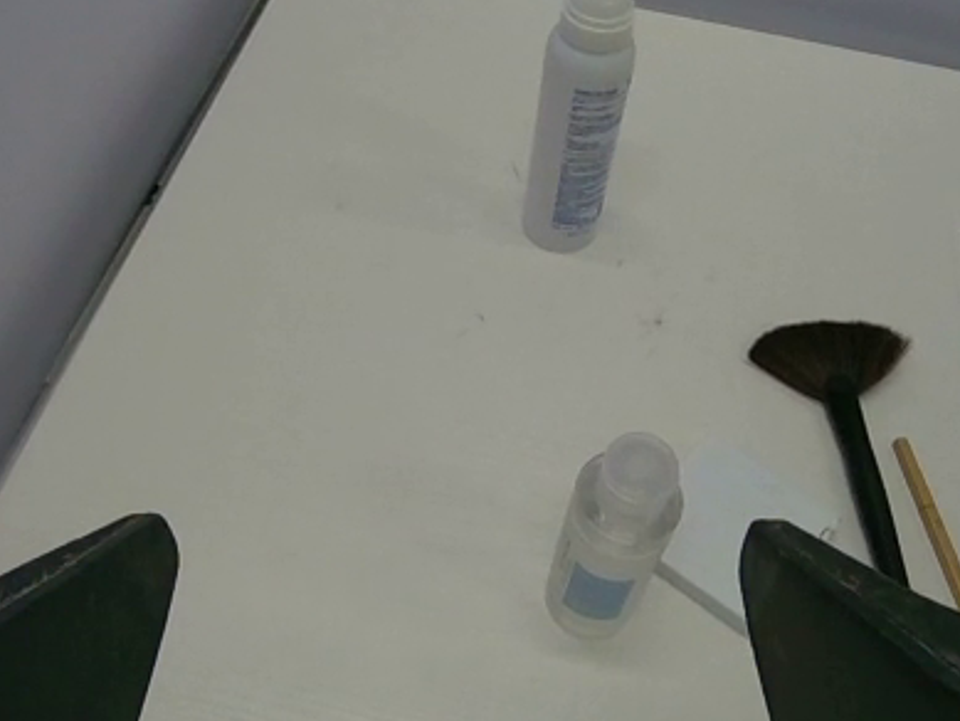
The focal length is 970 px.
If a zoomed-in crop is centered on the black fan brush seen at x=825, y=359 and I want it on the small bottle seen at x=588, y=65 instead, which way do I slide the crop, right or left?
left

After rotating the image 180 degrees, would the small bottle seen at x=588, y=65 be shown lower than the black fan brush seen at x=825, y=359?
yes

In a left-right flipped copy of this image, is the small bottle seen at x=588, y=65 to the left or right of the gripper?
left

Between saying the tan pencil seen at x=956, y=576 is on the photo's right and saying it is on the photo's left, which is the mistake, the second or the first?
the second

